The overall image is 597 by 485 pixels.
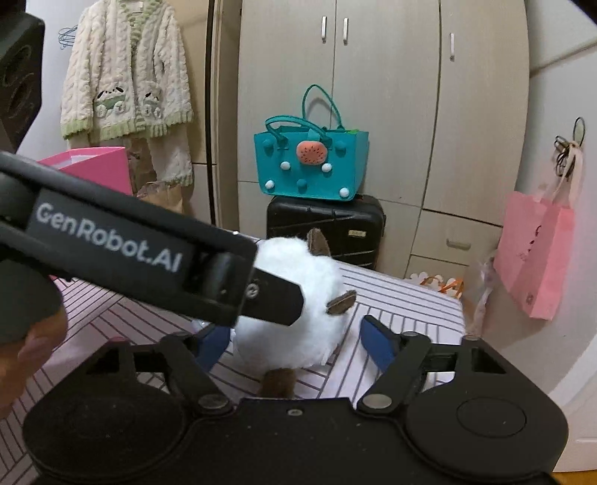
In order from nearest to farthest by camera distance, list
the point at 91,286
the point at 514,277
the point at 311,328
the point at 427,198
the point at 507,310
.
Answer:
the point at 311,328
the point at 91,286
the point at 514,277
the point at 507,310
the point at 427,198

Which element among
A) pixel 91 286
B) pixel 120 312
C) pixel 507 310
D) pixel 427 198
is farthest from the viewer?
pixel 427 198

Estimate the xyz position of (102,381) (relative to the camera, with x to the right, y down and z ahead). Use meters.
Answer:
(-0.053, 0.034, 0.057)

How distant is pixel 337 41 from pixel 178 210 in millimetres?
916

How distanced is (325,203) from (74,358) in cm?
71.7

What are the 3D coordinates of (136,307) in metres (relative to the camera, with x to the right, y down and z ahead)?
(-0.128, 0.040, 0.197)

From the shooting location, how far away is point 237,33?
0.919 meters

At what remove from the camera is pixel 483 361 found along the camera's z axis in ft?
0.241

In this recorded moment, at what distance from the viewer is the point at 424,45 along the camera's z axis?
1.987 ft

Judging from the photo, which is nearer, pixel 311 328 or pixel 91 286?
pixel 311 328

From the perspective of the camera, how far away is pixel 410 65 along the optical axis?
0.656m

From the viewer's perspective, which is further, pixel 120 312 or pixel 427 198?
pixel 427 198

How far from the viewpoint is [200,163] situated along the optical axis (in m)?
1.164

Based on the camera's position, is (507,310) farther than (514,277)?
Yes

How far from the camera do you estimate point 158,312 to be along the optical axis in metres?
0.194

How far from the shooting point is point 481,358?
0.075 metres

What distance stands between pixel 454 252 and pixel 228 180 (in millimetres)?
1004

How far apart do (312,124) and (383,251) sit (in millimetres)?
561

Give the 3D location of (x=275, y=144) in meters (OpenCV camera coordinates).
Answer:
(-0.053, -0.316, 0.731)

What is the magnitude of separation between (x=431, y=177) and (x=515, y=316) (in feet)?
1.697

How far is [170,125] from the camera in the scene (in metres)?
0.985

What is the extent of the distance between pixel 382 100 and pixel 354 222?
414 mm

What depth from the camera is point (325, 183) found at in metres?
0.750
